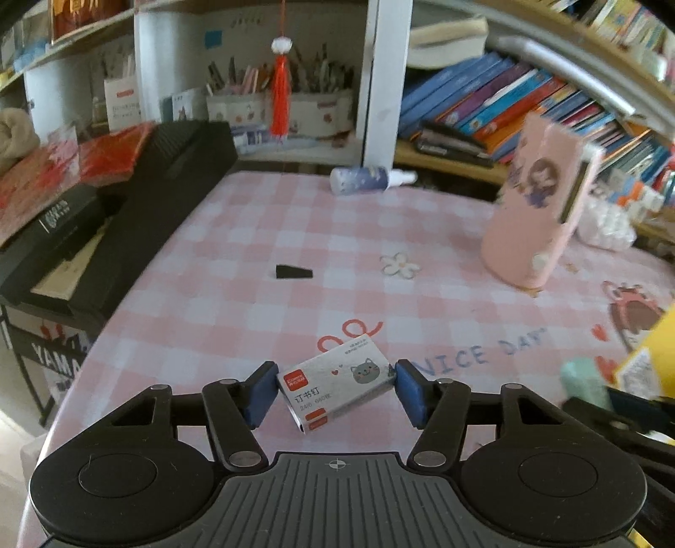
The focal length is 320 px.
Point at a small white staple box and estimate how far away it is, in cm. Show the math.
Pixel: (335, 386)
Edges: (287, 405), (387, 359)
Span in pixels = √((387 - 287)² + (405 - 359)²) = 110 px
Physical span ≈ 5.0 cm
Distance from the camera = focal length × physical span / span in pixels = 320 × 5.0 / 110 = 14.5 cm
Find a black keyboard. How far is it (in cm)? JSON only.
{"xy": [126, 210], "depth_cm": 27.7}
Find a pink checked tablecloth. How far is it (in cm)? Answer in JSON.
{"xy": [379, 235], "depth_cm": 32.6}
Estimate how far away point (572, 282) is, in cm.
30.4
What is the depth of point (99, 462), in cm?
4.7
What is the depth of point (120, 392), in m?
0.174
